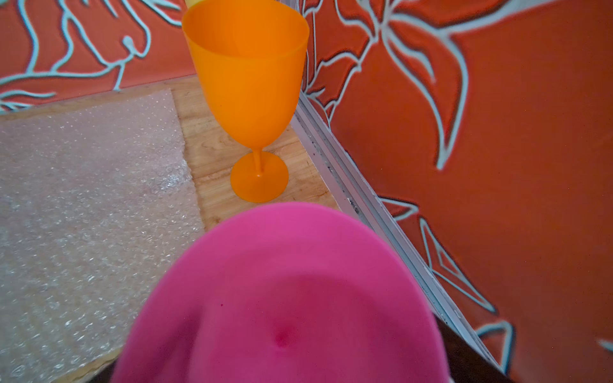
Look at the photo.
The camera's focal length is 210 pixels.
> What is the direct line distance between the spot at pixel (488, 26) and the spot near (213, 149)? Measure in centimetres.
30.2 centimeters or so.
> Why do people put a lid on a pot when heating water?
A lid keeps the heat in, so the water boils faster.
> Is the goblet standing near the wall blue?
No, it's orange.
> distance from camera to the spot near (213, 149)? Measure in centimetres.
Somewhere near 29.9 centimeters.
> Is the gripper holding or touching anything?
Unclear; no gripper fingers are clearly visible.
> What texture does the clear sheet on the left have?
Bubbly, like bubble wrap.
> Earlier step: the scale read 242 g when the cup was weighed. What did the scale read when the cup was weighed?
The scale read 242 g.
